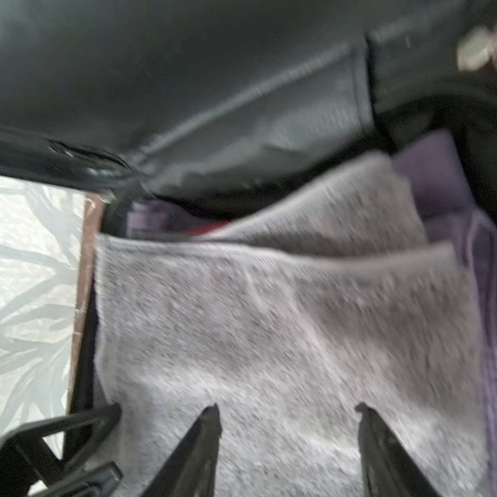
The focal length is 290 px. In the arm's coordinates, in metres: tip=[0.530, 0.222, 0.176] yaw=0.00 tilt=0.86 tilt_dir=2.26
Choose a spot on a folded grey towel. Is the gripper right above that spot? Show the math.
Folded grey towel: at (285, 329)
Spot straight below the gripper: (345, 385)
Gap right in the picture: about -0.033 m
Gap up in the picture: about 0.022 m
Picture right, in the arm's axes = (cos(yaw), sin(yaw)) = (cos(0.00), sin(0.00)) = (1.000, 0.000)
Picture up, in the arm's axes = (-sin(yaw), cos(yaw)) = (0.000, 1.000)
Move = gap right * picture right + gap up * picture up = -0.033 * (1.000, 0.000) + 0.022 * (0.000, 1.000) = (-0.033, 0.022) m
Target = tip + move = (0.530, 0.222) + (-0.033, 0.022) = (0.497, 0.244) m
Length of the move = sqrt((-0.033)^2 + 0.022^2) = 0.040 m
Lined up (within 0.02 m)? 0.040 >= 0.02, so no
